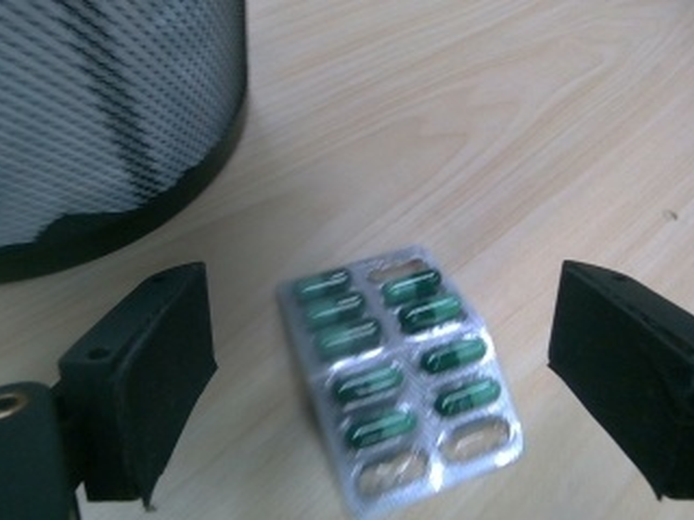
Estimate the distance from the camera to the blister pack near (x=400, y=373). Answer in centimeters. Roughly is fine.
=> 15 cm.
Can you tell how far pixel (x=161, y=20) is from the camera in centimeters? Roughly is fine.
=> It's about 13 cm away.
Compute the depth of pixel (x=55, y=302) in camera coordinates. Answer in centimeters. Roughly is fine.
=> It's about 16 cm away.
